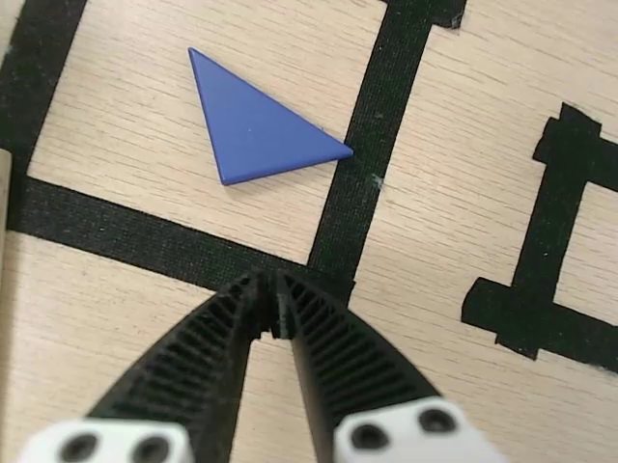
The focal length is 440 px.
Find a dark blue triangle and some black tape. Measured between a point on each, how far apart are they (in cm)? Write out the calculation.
Dark blue triangle: at (255, 129), depth ≈ 15.0 cm
Black tape: at (372, 146), depth ≈ 16.4 cm
Gap in the image plane ≈ 4.2 cm
Depth gap = 16.4 - 15.0 = 1.4 cm
Straight-line distance = sqrt(gap in the image plane^2 + depth gap^2) = sqrt(4.2^2 + 1.4^2) = 4.4 cm
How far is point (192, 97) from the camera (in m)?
0.16
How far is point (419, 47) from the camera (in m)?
0.17
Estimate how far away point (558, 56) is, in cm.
17.5
